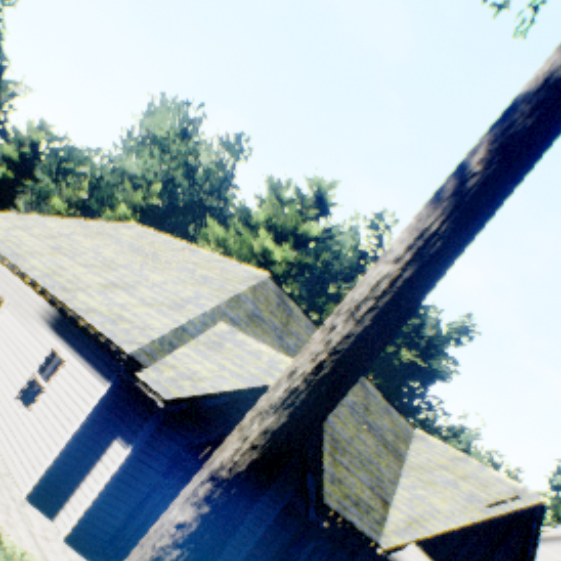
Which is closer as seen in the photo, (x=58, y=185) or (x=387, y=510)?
(x=387, y=510)

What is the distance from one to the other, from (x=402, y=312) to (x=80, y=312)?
10248mm

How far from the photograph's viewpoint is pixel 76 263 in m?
19.3

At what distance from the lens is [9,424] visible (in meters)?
13.5

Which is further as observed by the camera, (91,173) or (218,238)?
(91,173)

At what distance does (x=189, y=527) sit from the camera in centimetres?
510

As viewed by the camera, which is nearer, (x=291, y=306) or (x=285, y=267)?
(x=291, y=306)

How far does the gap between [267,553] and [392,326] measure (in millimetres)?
12069

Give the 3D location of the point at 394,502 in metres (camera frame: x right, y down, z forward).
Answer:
(3.47, 6.92, 20.12)

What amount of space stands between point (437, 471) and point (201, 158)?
179 feet

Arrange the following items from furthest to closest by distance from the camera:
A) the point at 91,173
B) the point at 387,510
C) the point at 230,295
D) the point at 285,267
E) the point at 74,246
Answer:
the point at 91,173
the point at 285,267
the point at 74,246
the point at 387,510
the point at 230,295

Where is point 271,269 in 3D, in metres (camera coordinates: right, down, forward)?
(-0.97, -0.57, 52.73)

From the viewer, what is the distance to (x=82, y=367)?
1313 cm

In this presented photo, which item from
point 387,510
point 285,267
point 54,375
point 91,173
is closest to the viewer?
point 54,375

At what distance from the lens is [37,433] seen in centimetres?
1262

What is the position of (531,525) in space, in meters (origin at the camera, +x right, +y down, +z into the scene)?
(8.13, 8.12, 21.90)

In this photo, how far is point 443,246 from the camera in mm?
5636

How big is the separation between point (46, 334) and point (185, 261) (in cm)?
688

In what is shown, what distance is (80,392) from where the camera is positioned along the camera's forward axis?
41.3 feet

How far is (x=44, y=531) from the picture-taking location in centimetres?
1064

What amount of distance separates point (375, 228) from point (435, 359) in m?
16.8

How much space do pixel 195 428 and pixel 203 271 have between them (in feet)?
27.6

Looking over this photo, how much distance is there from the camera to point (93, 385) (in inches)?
491
